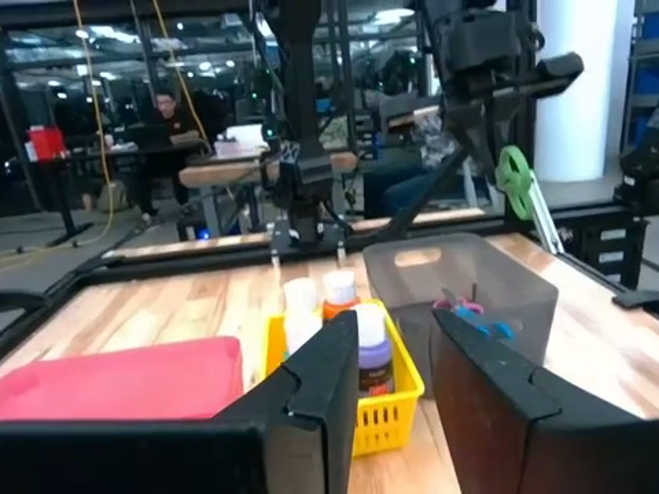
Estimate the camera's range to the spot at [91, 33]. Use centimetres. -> Looks like 430.1 cm.
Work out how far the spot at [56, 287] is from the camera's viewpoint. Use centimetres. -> Its depth is about 68.2 cm.
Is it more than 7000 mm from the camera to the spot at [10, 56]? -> nope
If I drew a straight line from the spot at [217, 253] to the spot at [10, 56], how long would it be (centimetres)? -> About 489.8 cm, straight-line.
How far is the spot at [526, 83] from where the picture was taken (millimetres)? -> Somewhere near 394 mm.
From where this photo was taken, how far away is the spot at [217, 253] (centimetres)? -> Around 77.5 cm.
